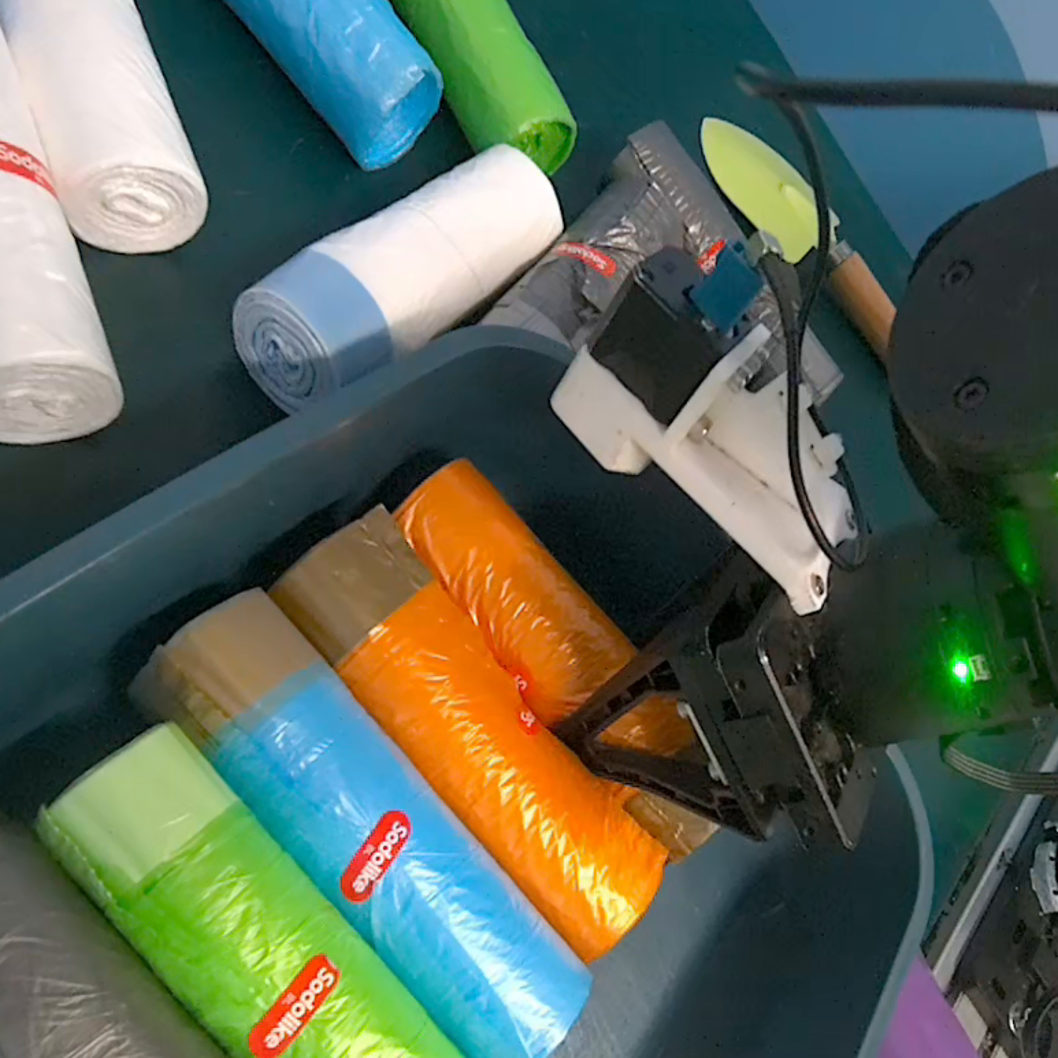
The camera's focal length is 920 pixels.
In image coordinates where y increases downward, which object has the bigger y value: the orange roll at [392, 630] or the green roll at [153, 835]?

the green roll

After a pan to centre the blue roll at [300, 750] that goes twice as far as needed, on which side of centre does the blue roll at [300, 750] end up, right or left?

right

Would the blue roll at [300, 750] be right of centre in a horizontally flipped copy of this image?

yes

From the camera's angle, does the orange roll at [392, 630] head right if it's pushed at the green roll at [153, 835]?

no

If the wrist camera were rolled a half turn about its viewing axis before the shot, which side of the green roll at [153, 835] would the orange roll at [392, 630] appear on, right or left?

left

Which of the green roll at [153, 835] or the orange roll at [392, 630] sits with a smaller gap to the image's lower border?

the green roll

